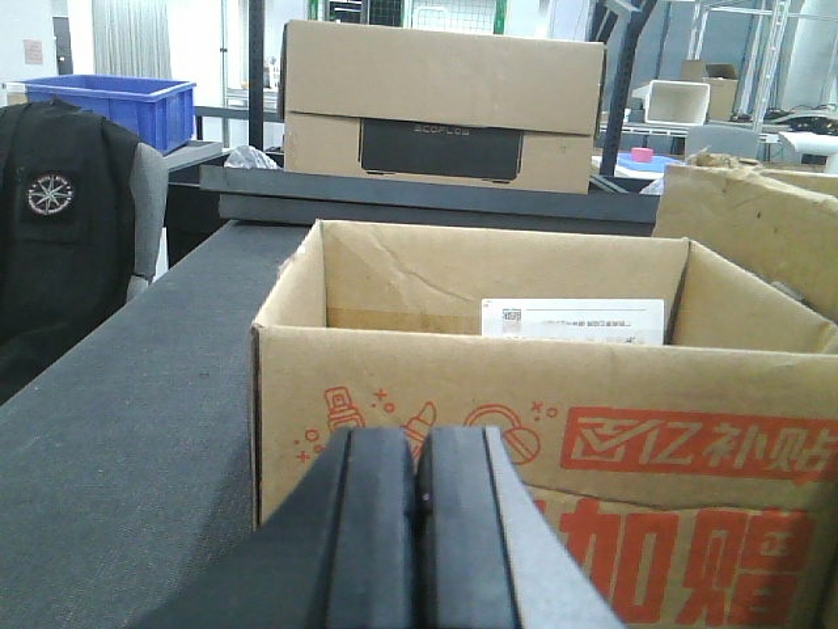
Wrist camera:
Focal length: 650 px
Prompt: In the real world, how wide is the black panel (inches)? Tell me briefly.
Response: About 2.9 inches.

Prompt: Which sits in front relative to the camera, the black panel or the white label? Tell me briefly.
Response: The white label is in front.

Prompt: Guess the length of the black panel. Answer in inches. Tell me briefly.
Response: Around 9.5 inches, longest side.

